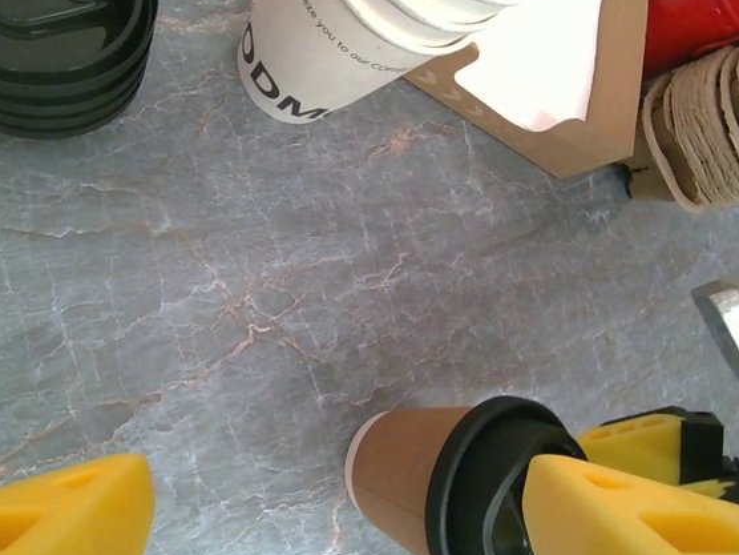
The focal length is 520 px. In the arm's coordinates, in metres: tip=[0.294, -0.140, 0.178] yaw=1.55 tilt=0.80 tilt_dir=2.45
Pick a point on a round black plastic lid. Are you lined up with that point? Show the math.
Round black plastic lid: pixel (477, 539)
Where the gripper would land if lowered straight down: (141, 409)
Offset right in the picture ≈ 0.097 m
Offset up in the picture ≈ -0.044 m
Picture right, in the arm's axes = (cos(yaw), sin(yaw)) = (cos(1.55), sin(1.55)) = (0.021, 1.000)
Picture up, in the arm's axes = (-sin(yaw), cos(yaw)) = (-1.000, 0.021)
Move = offset right * picture right + offset up * picture up = 0.097 * (0.021, 1.000) + (-0.044) * (-1.000, 0.021) = (0.046, 0.096) m
Target = tip + move = (0.294, -0.140) + (0.046, 0.096) = (0.340, -0.044) m
Distance to move = sqrt(0.046^2 + 0.096^2) = 0.106 m
Lined up (within 0.02 m)? 0.106 >= 0.02, so no
